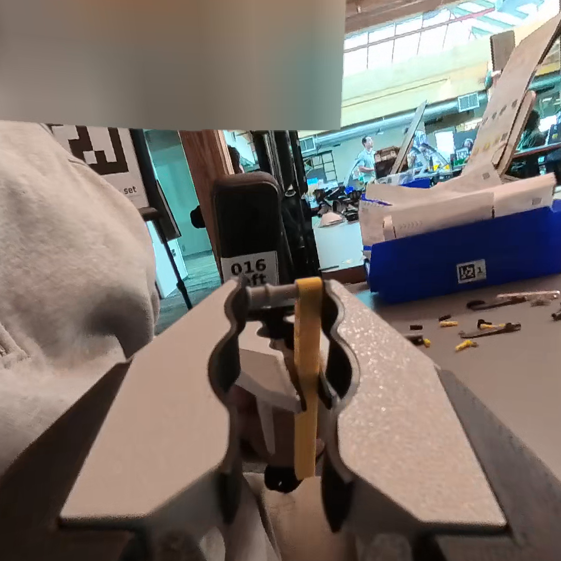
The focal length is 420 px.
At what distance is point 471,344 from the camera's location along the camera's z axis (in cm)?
44.4

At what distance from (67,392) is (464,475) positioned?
18.1 centimetres

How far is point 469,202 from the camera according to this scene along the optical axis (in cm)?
59.8

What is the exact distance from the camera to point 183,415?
0.08 metres

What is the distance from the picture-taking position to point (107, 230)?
270mm

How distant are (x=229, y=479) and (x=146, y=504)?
0.01 m

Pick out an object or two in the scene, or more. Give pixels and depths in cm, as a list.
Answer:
- pin (268, 295): 14.3 cm
- beam (307, 359): 14.6 cm

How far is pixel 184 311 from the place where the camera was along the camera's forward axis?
4703 mm

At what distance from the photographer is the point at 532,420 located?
0.981 ft

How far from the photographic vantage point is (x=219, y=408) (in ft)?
0.26

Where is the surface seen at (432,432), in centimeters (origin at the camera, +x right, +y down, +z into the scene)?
(2.8, 2.8, 7.5)

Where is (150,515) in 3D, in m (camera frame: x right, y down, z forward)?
(-0.020, 0.036, 0.060)

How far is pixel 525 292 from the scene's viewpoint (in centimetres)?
54.4
